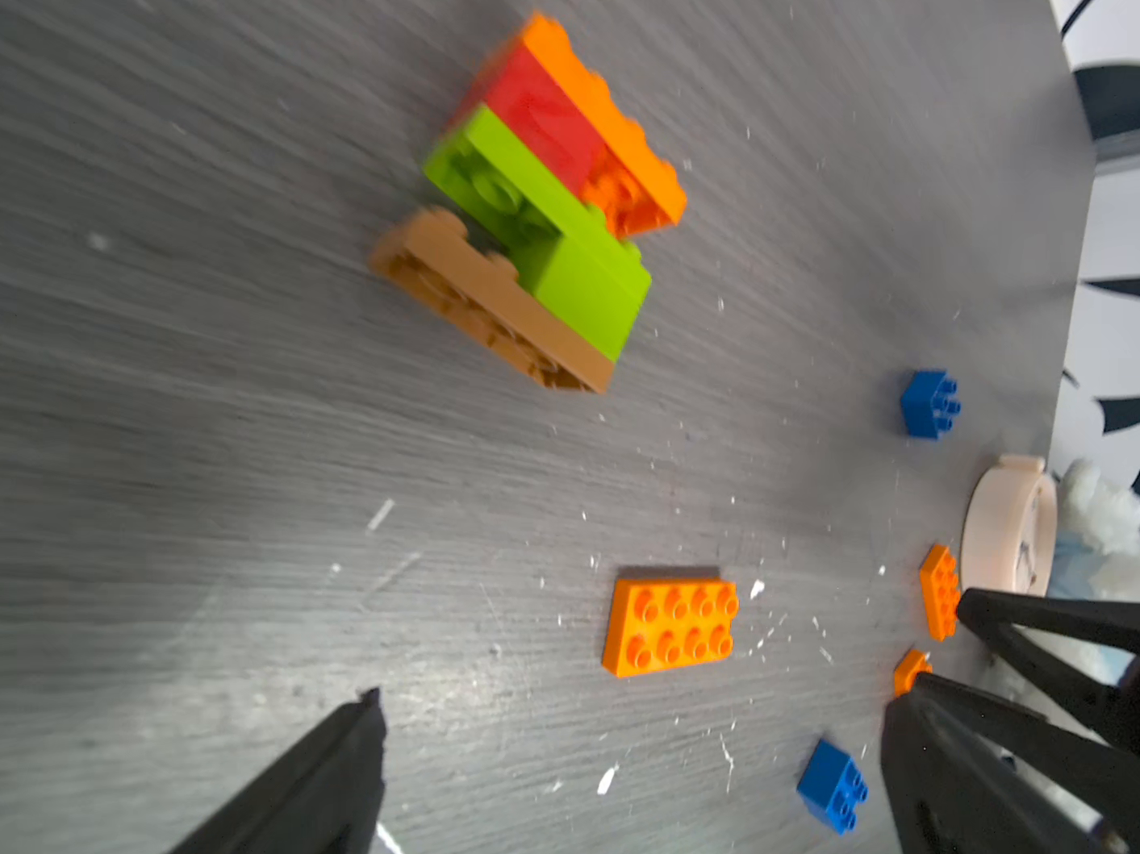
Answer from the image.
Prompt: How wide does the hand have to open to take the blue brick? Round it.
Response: Around 4 centimetres, I'd say.

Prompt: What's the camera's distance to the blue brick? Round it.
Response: Roughly 30 centimetres from the viewpoint.

